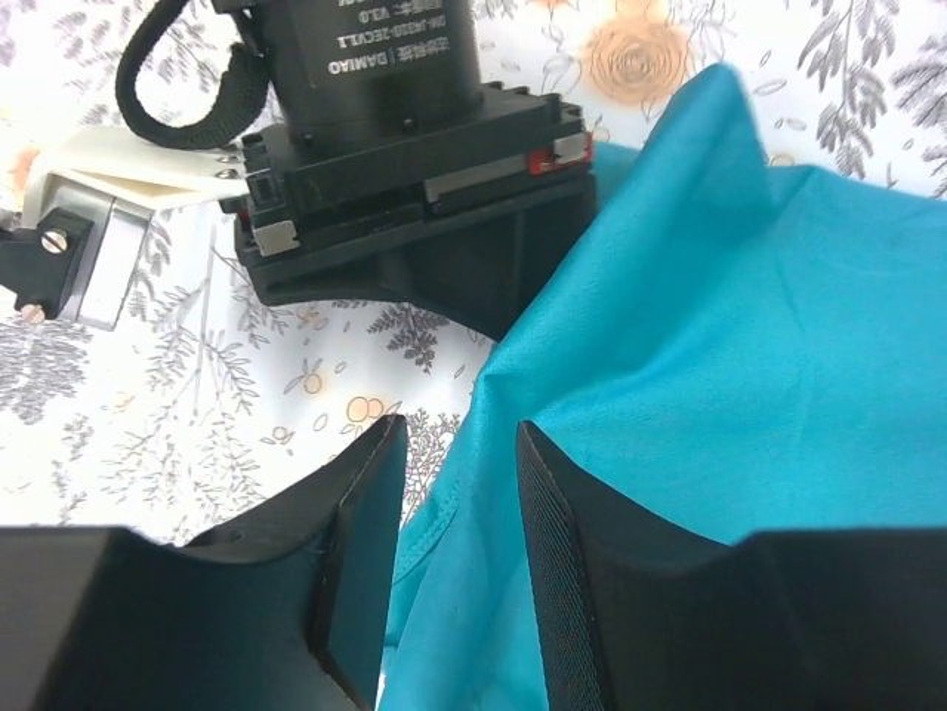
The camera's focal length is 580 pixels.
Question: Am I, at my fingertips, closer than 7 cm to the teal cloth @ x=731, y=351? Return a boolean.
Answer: False

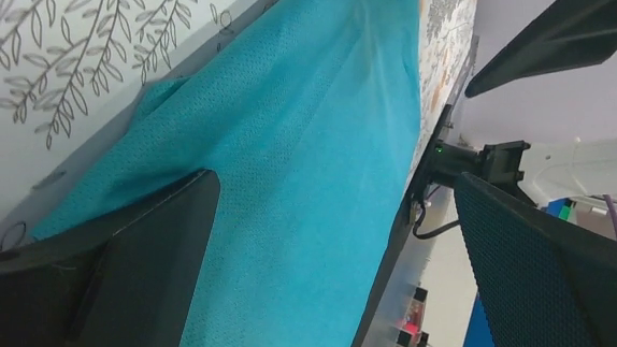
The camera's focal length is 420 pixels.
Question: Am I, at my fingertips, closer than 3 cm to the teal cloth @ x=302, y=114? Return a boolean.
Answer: False

